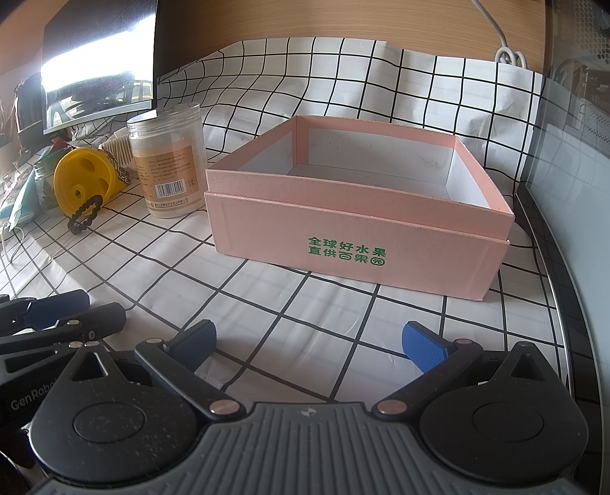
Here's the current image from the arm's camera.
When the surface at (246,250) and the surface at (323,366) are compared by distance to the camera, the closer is the surface at (323,366).
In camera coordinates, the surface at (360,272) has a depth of 18 cm.
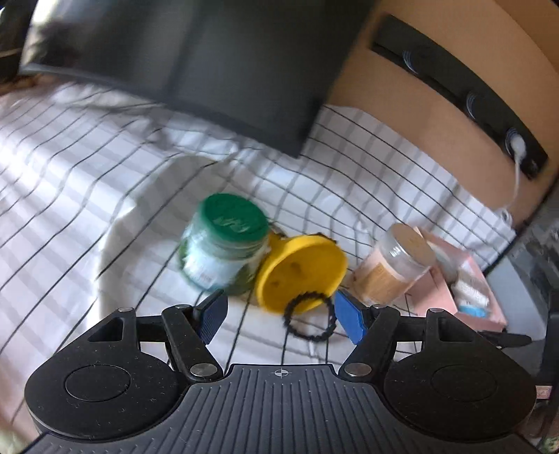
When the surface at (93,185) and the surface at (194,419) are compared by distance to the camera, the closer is the surface at (194,419).
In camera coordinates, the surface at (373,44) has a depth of 37 cm.
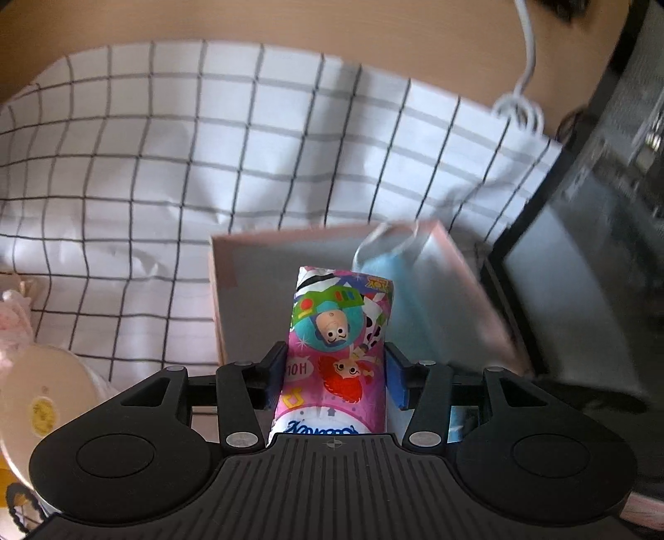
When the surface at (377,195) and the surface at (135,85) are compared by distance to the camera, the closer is the surface at (135,85).
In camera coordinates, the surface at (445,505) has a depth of 4 cm.
